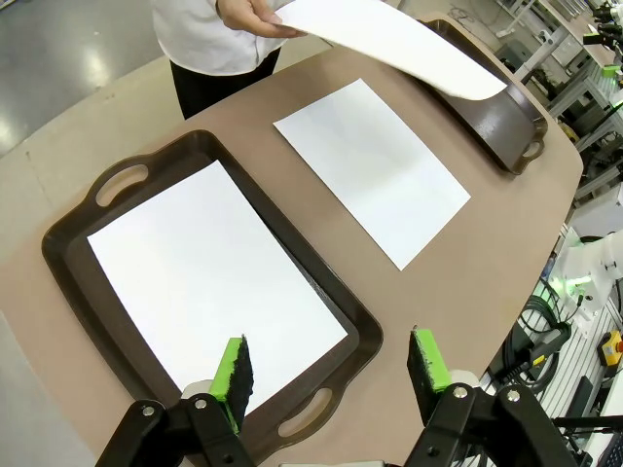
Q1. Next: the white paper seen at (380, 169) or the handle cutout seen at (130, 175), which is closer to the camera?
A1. the handle cutout

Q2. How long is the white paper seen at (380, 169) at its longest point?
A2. ~0.293m

